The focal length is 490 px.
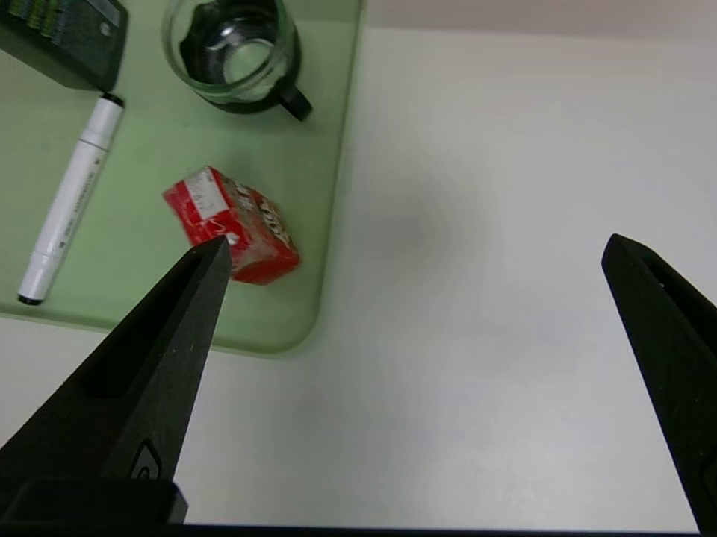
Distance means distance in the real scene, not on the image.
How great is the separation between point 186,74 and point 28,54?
0.334 ft

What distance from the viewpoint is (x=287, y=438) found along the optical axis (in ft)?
0.989

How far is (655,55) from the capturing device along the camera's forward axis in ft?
1.000

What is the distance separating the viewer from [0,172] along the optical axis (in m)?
0.354

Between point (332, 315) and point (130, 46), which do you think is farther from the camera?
point (130, 46)

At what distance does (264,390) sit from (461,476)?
0.432ft

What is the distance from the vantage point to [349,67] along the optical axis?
0.329m

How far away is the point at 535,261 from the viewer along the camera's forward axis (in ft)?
0.969

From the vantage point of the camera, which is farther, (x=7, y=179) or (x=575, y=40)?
(x=7, y=179)

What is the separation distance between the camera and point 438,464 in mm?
287

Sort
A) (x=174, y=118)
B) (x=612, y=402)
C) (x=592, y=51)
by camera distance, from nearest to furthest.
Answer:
(x=612, y=402)
(x=592, y=51)
(x=174, y=118)

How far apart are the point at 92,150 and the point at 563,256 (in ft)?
1.033

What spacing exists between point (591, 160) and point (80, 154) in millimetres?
333

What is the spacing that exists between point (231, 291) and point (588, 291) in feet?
0.735

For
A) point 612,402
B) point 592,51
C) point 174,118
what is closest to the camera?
point 612,402

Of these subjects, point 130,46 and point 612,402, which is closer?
point 612,402

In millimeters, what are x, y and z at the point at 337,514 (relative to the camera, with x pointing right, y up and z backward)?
(-12, -149, -291)

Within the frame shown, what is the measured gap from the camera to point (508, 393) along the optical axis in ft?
0.940

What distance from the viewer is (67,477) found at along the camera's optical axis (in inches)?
2.55

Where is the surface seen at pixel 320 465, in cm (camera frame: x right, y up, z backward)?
(-2.3, -12.1, -29.7)

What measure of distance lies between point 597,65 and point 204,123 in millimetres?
263

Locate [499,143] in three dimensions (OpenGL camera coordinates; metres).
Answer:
(0.090, 0.080, -0.309)

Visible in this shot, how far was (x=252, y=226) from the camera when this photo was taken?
0.248 meters
